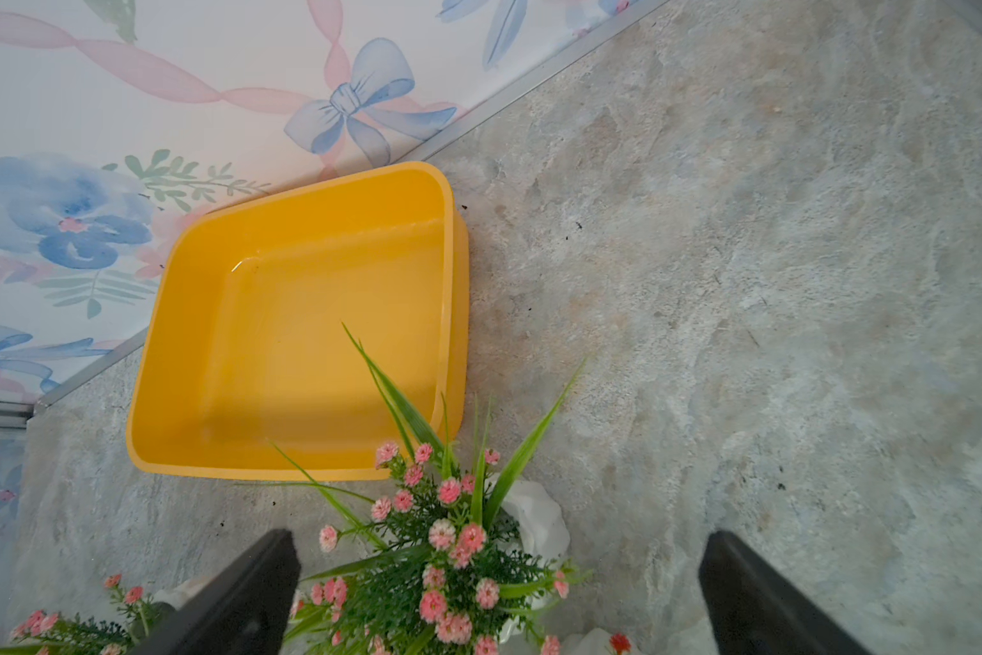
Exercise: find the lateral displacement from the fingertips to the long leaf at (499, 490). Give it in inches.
Left 0.2 inches
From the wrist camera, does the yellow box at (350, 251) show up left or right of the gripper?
Left
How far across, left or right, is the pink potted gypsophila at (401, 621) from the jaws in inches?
Left 1.9 inches
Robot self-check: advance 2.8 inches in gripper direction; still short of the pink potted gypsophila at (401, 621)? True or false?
False
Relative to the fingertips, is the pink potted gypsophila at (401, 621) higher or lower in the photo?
Lower
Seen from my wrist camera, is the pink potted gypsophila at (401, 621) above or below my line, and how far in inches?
Down 4.8 inches
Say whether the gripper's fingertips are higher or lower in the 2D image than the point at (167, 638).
Higher
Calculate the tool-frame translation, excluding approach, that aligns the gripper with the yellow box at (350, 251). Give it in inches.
Left 7.0 inches, down 3.0 inches
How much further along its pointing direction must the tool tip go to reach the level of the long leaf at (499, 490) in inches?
Approximately 4.0 inches
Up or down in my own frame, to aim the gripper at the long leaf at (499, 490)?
Down
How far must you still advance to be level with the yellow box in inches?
Approximately 15.6 inches
